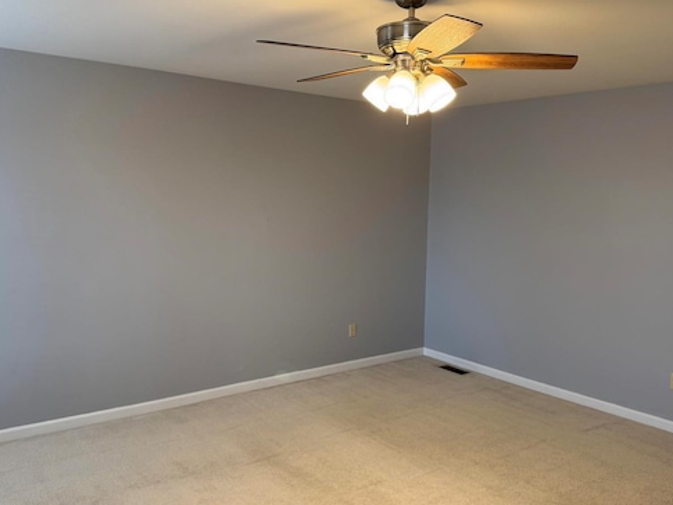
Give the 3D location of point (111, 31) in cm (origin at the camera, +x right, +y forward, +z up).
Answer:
(-112, 299, 110)

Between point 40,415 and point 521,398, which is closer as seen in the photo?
point 40,415

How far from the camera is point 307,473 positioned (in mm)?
3308

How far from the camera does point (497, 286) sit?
5.07m

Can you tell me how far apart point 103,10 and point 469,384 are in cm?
370

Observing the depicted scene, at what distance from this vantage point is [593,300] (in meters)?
4.42

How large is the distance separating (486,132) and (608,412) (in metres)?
2.36

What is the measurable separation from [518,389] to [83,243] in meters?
3.36

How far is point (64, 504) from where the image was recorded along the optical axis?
295cm

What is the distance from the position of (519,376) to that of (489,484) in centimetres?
185

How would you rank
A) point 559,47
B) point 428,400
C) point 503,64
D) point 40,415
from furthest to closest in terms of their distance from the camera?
point 428,400 → point 40,415 → point 559,47 → point 503,64

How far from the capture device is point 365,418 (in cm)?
411

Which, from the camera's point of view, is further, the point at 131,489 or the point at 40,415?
the point at 40,415

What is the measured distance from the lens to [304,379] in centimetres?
490

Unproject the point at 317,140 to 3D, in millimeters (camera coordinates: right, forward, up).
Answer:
(-154, 4818, 890)

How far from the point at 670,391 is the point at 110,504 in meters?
3.46

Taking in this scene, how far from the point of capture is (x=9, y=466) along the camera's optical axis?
10.9 ft

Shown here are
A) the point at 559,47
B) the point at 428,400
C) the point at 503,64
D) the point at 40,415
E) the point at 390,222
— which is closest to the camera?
the point at 503,64

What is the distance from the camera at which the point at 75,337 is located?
3.86 m

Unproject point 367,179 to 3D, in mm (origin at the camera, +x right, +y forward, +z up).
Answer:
(261, 5164, 621)

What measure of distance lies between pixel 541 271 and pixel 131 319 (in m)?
3.06

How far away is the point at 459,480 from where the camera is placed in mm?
3253

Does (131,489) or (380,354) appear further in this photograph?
(380,354)
